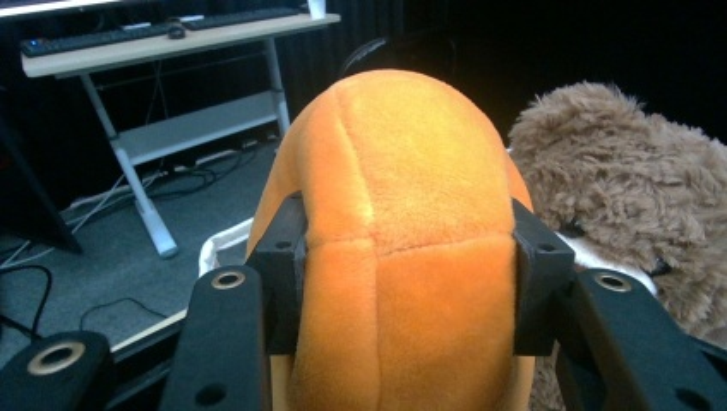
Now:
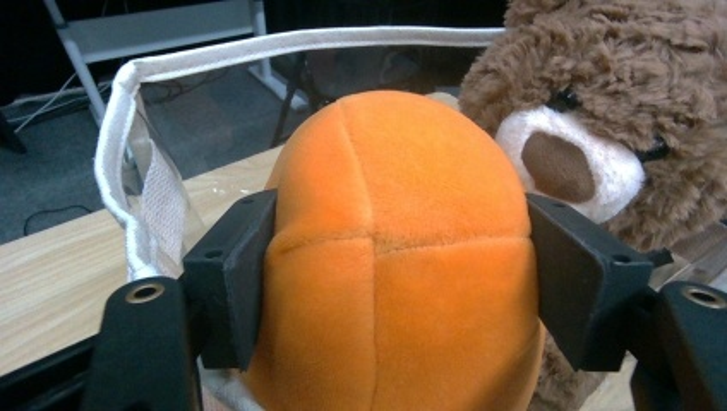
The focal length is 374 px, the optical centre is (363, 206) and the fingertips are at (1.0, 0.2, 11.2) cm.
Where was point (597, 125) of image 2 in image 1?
[605, 251]
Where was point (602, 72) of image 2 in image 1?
[600, 207]
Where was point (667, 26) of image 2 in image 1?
[647, 165]
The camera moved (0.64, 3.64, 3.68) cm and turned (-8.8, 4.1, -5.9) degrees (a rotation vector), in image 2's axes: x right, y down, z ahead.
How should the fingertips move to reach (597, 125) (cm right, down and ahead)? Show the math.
Same point in image 1: (605, 251)
Lens distortion: small
With the camera's turn undone = (605, 251) rotated by (8.8, -4.1, 5.9) degrees = (564, 215)
Parallax in y = 215 - 125 = 90 px
Pixels from centre = 215 - 206 = 9 px
Depth = (focal length * move down - pixels from centre * move ahead) / parallax = (374 * 3.64 - 9 * 3.68) / 90 = (1361.36 - 33.12) / 90 = 1328.24 / 90 = 14.8 cm
Right of the camera = (x - centre x) * depth / focal length = (597 - 363) * 14.8 / 374 = 9.3 cm
Down from the camera = (y - centre y) * depth / focal length = (125 - 206) * 14.8 / 374 = -3.2 cm
From the fingertips = (right, down, depth) - fingertips = (9.3, -3.2, 14.8) - (1.0, 0.2, 11.2) = (8.3, -3.4, 3.6) cm
Would the fingertips close on that exact spot? no
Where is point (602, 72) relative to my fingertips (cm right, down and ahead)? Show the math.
Same point in image 1: (600, 207)
Lens distortion: small
With the camera's turn undone = (600, 207) rotated by (8.8, -4.1, 5.9) degrees = (567, 173)
Parallax in y = 173 - 72 = 101 px
Pixels from centre = 173 - 206 = -33 px
Depth = (focal length * move down - pixels from centre * move ahead) / parallax = (374 * 3.64 - (-33) * 3.68) / 101 = (1361.36 - (-121.44)) / 101 = 1482.8 / 101 = 14.7 cm
Right of the camera = (x - centre x) * depth / focal length = (602 - 363) * 14.7 / 374 = 9.4 cm
Down from the camera = (y - centre y) * depth / focal length = (72 - 206) * 14.7 / 374 = -5.3 cm
From the fingertips = (right, down, depth) - fingertips = (9.4, -5.3, 14.7) - (1.0, 0.2, 11.2) = (8.4, -5.5, 3.5) cm
Would the fingertips close on that exact spot? no
